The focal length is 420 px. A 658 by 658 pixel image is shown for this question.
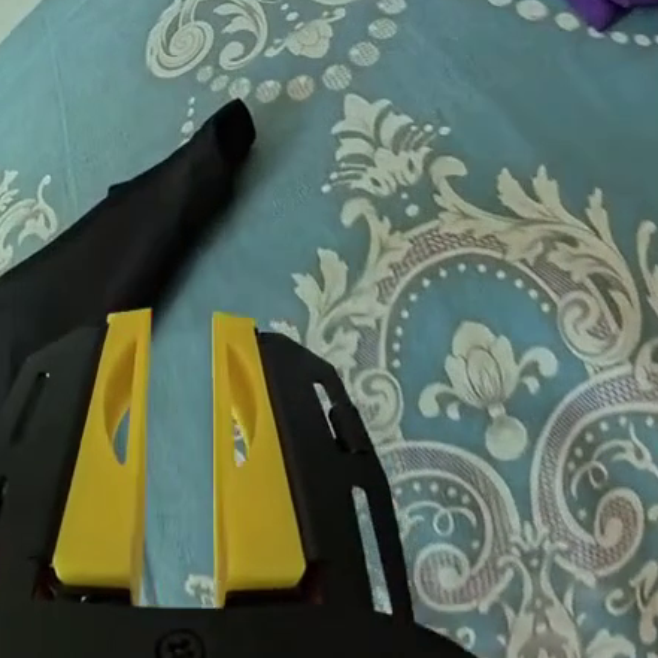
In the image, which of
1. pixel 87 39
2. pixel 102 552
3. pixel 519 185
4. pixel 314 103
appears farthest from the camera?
pixel 87 39

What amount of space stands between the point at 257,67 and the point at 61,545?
22.5cm

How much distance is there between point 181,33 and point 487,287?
235 millimetres

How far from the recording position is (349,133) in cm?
17.4

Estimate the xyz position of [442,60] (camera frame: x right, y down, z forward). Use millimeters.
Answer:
(58, -114, 166)

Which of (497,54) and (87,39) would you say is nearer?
(497,54)

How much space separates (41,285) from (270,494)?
235 millimetres

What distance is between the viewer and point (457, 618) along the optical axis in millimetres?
130

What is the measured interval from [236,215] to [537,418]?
14.7 cm

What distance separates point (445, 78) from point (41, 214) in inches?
10.40

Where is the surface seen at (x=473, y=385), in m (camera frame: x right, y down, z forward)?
(0.051, 0.019, 0.145)

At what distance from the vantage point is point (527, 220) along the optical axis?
146mm

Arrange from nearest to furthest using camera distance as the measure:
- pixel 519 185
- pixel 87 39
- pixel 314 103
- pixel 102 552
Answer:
pixel 102 552 < pixel 519 185 < pixel 314 103 < pixel 87 39

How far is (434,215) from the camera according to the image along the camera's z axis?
156 mm

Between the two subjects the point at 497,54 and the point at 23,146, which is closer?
the point at 497,54

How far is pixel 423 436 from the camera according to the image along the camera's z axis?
0.148 meters

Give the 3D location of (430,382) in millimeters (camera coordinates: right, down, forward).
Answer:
(36, 18, 150)

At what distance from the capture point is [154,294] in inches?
7.55

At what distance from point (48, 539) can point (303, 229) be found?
14.8cm

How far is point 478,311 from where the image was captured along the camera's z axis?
0.486 feet

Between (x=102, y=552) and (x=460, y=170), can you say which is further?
(x=460, y=170)

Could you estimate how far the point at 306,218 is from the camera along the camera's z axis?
17.4cm

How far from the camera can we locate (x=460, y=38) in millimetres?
165
